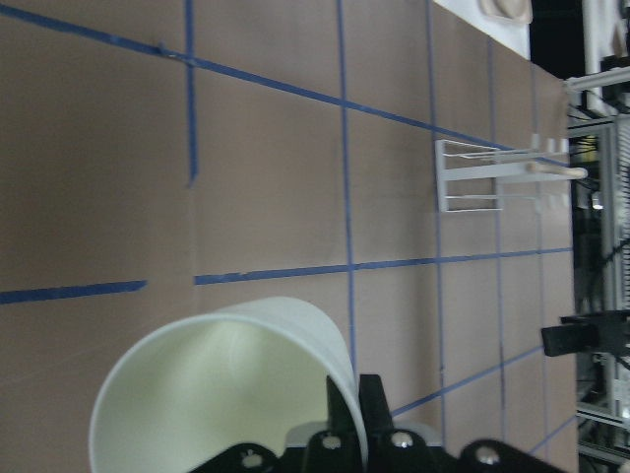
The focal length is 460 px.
**Is the surface at (x=67, y=274) more than 0.2 m from where the picture was taken? Return a boolean.**
True

**Camera-to-surface at (x=331, y=386) range?**
Around 0.140 m.

**Has the surface at (x=515, y=290) got more than 2 m of space between it and the camera? Return a boolean.**
False

